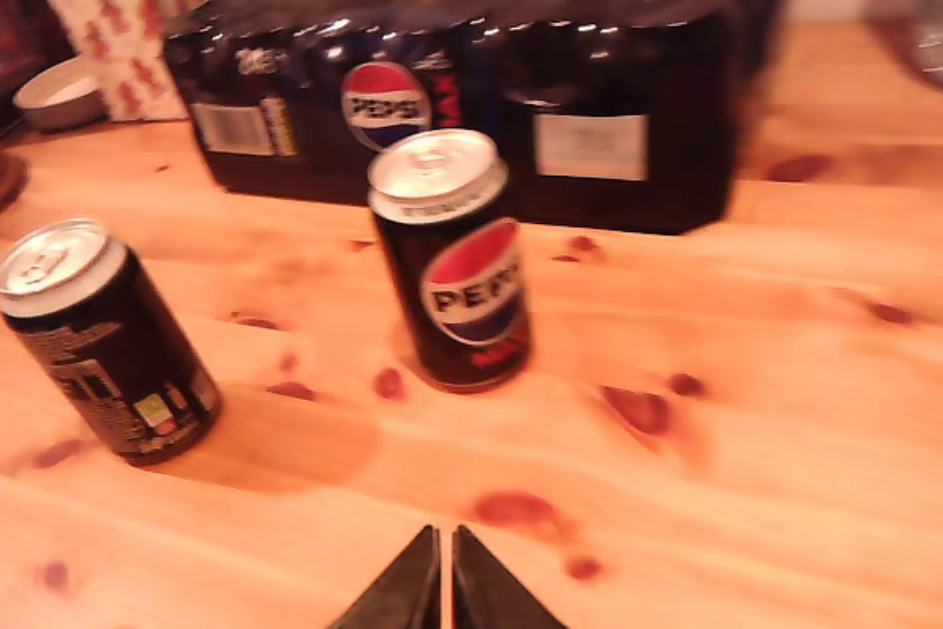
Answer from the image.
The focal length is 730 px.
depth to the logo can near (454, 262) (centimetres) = 31.6
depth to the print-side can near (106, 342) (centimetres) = 33.1
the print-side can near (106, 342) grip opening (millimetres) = 63
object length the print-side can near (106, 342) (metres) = 0.126
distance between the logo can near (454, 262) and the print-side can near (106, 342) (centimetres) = 16.0
